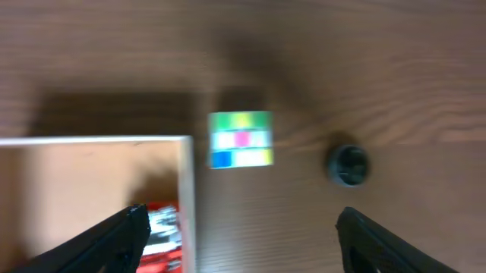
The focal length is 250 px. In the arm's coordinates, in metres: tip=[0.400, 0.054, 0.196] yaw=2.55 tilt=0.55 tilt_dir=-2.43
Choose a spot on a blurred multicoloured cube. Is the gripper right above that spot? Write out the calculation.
Blurred multicoloured cube: pixel (241, 139)
Where the gripper would land: (213, 182)
Offset right in the image ≈ 0.023 m
Offset up in the image ≈ 0.047 m
Image right, in the arm's axes = (cos(yaw), sin(yaw)) = (cos(2.55), sin(2.55)) = (-0.830, 0.558)
Image up, in the arm's axes = (-sin(yaw), cos(yaw)) = (-0.558, -0.830)
Move = offset right × image right + offset up × image up = 0.023 × (-0.830, 0.558) + 0.047 × (-0.558, -0.830) = (-0.045, -0.026) m
Goal = tip + move = (0.400, 0.054) + (-0.045, -0.026) = (0.355, 0.028) m
Distance to move = √((-0.045)² + (-0.026)²) = 0.052 m
Lined up (within 0.02 m)? 0.052 ≥ 0.02, so no
